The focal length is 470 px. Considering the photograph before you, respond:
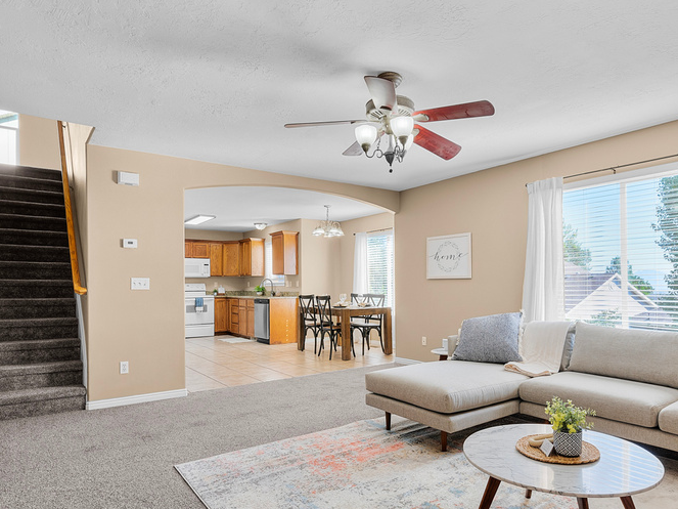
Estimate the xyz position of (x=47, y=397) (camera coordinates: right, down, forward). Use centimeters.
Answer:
(-259, 130, 444)

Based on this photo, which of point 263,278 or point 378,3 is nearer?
point 378,3

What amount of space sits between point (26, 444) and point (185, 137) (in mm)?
2744

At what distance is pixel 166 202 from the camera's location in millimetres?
5091

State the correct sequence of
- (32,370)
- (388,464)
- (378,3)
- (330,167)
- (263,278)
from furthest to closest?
1. (263,278)
2. (330,167)
3. (32,370)
4. (388,464)
5. (378,3)

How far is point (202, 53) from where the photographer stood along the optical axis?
2898 millimetres

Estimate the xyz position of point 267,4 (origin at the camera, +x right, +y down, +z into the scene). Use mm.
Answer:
(-327, -1178, 2374)

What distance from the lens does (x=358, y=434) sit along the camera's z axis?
348 cm

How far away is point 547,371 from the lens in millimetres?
3516

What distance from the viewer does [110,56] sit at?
2980 millimetres

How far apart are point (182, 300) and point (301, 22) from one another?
3.38 metres

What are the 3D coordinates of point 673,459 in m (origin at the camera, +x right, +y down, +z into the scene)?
(2.18, 1.33, 2.82)

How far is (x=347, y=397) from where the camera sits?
4640 mm

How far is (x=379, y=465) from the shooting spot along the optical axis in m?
2.88

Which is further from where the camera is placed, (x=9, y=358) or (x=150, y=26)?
(x=9, y=358)

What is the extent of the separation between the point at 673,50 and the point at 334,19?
1.97 m

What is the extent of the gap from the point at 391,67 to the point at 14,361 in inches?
176

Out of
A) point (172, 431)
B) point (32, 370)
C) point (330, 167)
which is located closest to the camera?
point (172, 431)

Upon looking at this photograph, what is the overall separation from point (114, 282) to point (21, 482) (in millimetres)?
2200

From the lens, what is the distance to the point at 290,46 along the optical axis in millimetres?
2762

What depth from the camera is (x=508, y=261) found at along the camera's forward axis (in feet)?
16.7

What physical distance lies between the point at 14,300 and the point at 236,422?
9.42ft

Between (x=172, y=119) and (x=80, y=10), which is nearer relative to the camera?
(x=80, y=10)
